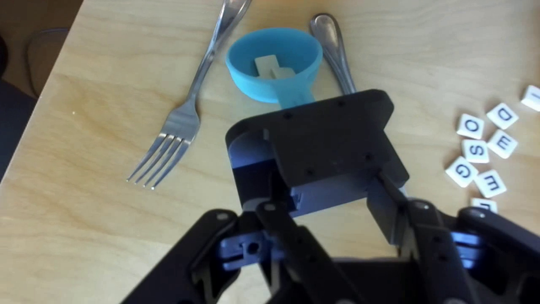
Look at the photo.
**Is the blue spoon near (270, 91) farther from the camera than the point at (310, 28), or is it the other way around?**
In this photo, of the blue spoon near (270, 91) and the point at (310, 28), the more distant one is the point at (310, 28).

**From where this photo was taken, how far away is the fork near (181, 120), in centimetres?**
The estimated depth of the fork near (181, 120) from the camera is 24.5 centimetres.

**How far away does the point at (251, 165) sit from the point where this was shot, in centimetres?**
The camera sees the point at (251, 165) at a depth of 16.7 centimetres.

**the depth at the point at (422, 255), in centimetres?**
Along the camera's viewing axis, the point at (422, 255) is 8.9 centimetres out.

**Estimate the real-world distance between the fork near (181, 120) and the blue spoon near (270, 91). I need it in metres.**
The fork near (181, 120) and the blue spoon near (270, 91) are 0.081 metres apart.

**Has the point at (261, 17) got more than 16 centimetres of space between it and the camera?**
yes

